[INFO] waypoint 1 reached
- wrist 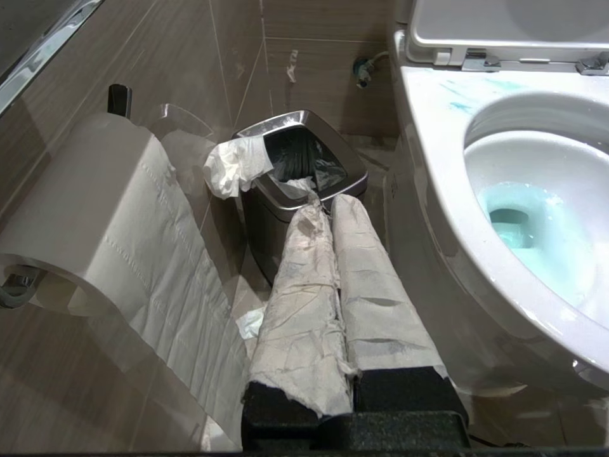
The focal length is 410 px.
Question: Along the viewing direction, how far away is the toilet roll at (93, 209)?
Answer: 20.7 cm

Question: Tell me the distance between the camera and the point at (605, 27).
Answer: 57.4 cm

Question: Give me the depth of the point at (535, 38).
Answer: 58.6 cm

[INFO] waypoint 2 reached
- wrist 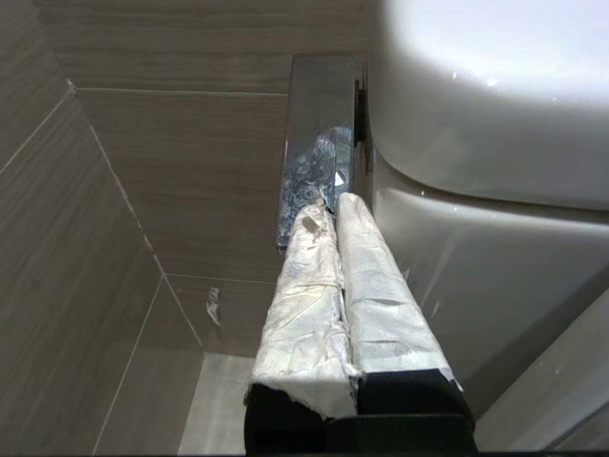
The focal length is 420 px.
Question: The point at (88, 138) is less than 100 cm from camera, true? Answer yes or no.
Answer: Yes

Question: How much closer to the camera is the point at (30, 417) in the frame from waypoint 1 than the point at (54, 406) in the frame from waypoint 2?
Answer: 13.0 cm

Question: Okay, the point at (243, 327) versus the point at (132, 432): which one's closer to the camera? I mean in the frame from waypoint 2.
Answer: The point at (132, 432)

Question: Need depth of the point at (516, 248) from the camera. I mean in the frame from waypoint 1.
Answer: 65.5 cm

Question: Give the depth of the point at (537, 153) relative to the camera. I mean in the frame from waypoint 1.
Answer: 64.8 cm

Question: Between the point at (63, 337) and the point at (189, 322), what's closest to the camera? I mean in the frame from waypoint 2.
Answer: The point at (63, 337)

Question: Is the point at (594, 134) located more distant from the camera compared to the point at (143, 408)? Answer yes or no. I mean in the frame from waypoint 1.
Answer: Yes

